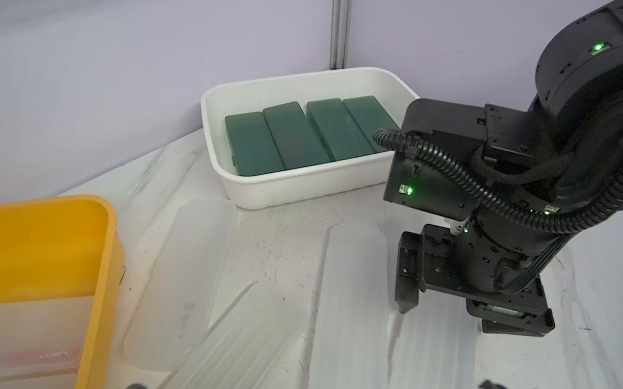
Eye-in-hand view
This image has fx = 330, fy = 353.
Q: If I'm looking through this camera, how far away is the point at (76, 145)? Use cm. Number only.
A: 50.6
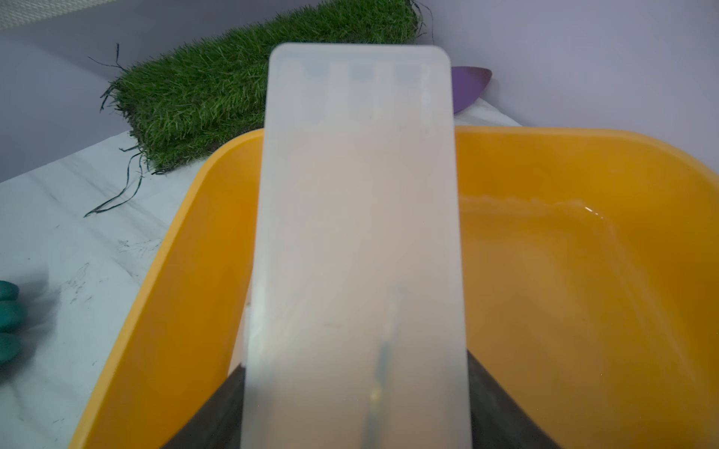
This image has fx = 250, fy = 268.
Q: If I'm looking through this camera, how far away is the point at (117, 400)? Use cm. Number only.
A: 12.0
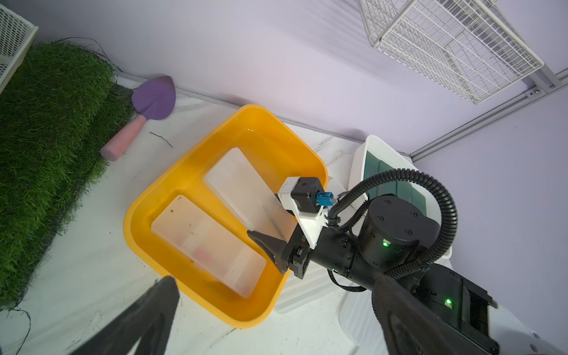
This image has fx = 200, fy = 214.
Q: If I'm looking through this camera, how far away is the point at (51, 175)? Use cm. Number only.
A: 25.2
